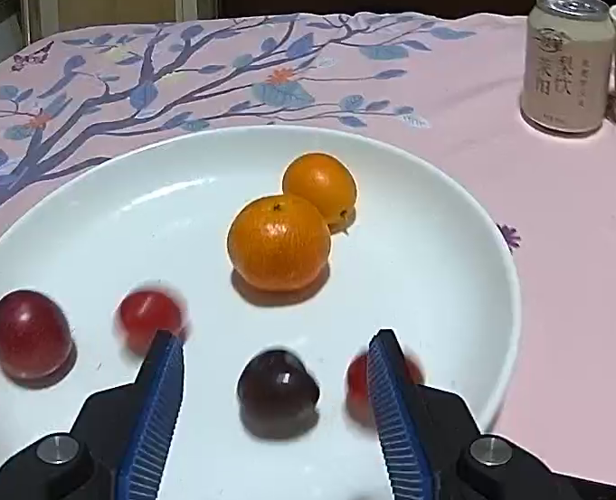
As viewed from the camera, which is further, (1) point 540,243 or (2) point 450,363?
(1) point 540,243

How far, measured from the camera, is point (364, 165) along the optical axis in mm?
307

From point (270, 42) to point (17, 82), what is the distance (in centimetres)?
28.7

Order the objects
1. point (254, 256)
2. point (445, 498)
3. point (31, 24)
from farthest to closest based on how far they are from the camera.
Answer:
point (31, 24), point (254, 256), point (445, 498)

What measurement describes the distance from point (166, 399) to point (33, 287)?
0.657 ft

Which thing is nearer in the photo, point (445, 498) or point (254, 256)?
point (445, 498)

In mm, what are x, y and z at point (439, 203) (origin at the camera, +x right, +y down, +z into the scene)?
(66, -23, 276)

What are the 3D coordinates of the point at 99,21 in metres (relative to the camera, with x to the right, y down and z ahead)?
(-0.553, -0.605, 1.322)

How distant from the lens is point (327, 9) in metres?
1.220

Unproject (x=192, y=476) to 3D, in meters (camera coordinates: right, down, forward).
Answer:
(-0.043, 0.087, 0.196)

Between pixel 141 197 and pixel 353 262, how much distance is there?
0.433 ft

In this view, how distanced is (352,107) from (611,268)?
227 mm

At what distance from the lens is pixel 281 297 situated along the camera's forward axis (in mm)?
265

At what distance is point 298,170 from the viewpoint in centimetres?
28.7

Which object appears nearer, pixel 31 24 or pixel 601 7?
pixel 601 7

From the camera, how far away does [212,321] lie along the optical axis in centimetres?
25.7

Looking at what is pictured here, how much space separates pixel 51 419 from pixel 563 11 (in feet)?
1.234

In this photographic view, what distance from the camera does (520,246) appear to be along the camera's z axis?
0.284 metres

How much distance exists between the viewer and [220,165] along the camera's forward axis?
328 millimetres

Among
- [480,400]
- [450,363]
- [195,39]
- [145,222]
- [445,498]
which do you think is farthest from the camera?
[195,39]

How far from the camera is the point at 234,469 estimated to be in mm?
198

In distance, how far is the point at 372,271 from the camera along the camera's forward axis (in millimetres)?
273

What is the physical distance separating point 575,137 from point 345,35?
248mm
